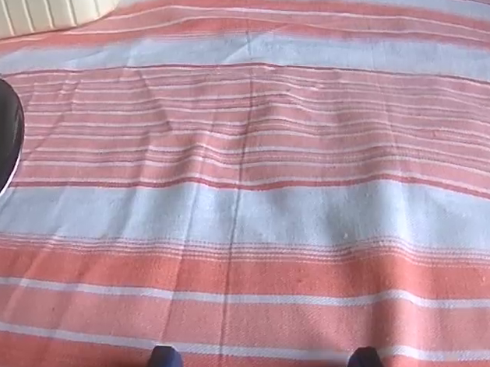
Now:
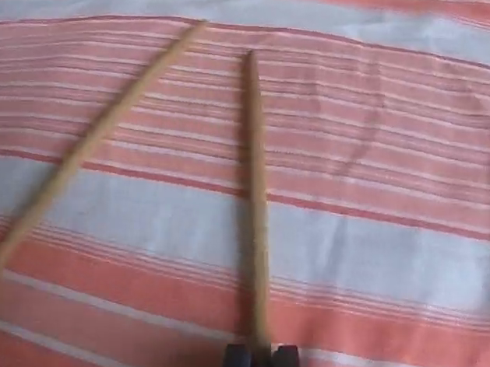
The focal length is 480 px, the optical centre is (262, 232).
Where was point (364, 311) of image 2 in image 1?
[7, 245]
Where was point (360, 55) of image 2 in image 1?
[68, 79]
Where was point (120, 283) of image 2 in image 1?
out of view
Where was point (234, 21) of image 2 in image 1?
out of view
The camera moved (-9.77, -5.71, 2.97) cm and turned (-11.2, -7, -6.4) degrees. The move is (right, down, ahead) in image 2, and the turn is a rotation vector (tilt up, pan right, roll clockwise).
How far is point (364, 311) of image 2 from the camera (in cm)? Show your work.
Match in image 1: (7, 245)
Lens distortion: too large to triangulate
Estimated depth ~ 13.1 cm
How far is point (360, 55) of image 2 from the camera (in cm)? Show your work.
Match in image 1: (68, 79)
Lens distortion: too large to triangulate
Estimated depth ~ 17.8 cm
